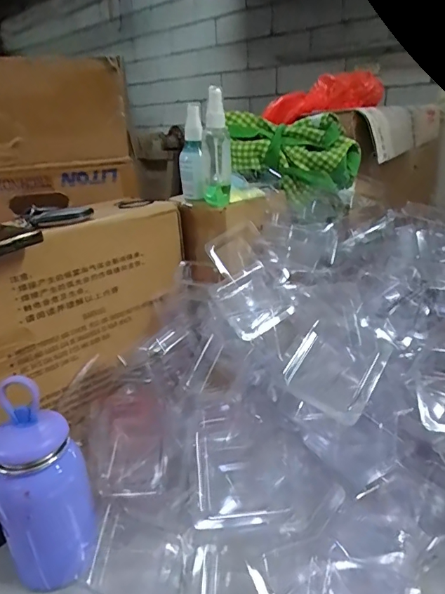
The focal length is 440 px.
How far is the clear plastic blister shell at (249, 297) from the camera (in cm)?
50.6
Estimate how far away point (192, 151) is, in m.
0.552
